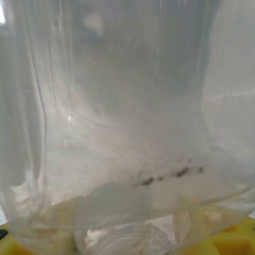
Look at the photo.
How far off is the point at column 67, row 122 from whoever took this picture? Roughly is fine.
In this image, the depth of the point at column 67, row 122 is roughly 0.23 m.
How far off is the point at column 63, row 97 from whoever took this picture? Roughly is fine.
In this image, the depth of the point at column 63, row 97 is roughly 0.22 m.
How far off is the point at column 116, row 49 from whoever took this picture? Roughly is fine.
In this image, the depth of the point at column 116, row 49 is roughly 0.21 m.
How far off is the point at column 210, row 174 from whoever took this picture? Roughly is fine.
In this image, the depth of the point at column 210, row 174 is roughly 0.26 m.
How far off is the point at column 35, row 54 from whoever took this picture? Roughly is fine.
In this image, the depth of the point at column 35, row 54 is roughly 0.22 m.
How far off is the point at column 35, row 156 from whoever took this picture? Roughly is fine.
In this image, the depth of the point at column 35, row 156 is roughly 0.22 m.
